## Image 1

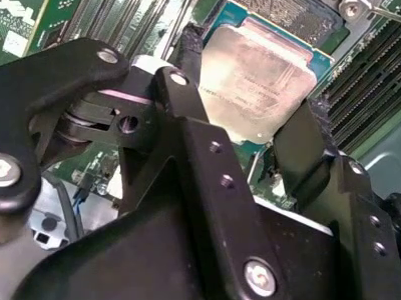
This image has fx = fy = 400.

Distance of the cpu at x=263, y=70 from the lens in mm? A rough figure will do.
The depth is 137 millimetres.
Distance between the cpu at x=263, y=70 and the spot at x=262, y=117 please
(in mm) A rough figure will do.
20 millimetres
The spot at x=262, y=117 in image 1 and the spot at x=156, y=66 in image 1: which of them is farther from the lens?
The spot at x=262, y=117 in image 1 lies farther out.
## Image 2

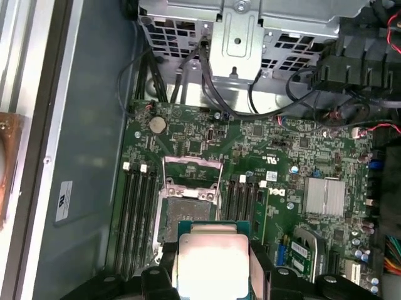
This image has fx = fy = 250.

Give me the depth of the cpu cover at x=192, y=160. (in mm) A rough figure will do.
Somewhere near 249 millimetres.
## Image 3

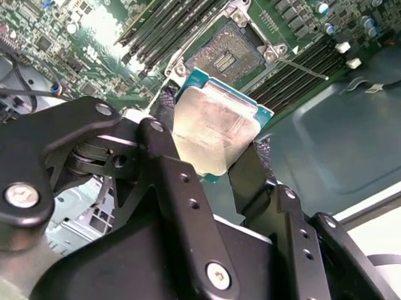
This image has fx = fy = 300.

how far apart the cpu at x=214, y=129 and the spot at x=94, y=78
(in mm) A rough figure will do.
Roughly 200 millimetres in a straight line.
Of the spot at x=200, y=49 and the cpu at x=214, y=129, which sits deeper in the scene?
Farther: the spot at x=200, y=49
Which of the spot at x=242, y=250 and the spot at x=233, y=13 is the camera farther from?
The spot at x=233, y=13.
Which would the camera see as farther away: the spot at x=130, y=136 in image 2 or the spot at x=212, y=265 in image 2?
The spot at x=130, y=136 in image 2 is further.
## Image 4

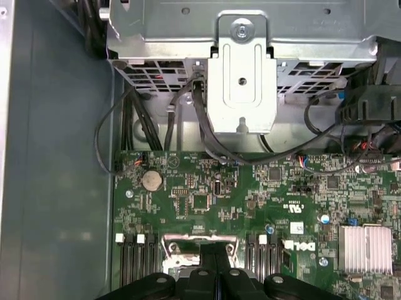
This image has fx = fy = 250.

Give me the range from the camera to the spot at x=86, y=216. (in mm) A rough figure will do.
It's 202 millimetres away.
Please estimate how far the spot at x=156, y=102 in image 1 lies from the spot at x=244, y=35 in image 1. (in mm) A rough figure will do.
Roughly 45 millimetres.
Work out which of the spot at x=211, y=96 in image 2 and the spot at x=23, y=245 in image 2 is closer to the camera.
The spot at x=23, y=245 in image 2 is nearer.
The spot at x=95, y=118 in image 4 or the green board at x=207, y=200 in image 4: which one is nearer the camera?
Going with the spot at x=95, y=118 in image 4.
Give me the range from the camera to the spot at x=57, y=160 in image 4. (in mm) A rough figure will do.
The spot at x=57, y=160 in image 4 sits about 162 millimetres away.
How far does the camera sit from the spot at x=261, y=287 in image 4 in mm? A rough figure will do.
I'd say 98 millimetres.
